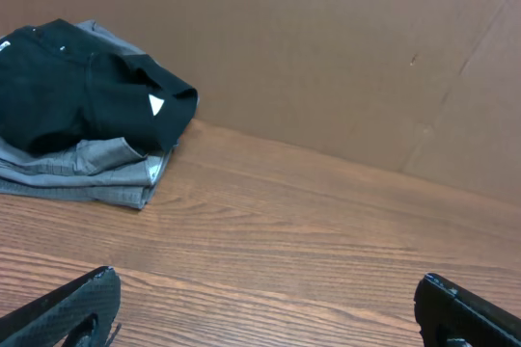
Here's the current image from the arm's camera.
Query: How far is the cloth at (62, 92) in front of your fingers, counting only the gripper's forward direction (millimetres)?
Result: 265
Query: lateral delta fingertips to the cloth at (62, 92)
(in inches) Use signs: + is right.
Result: -8.8
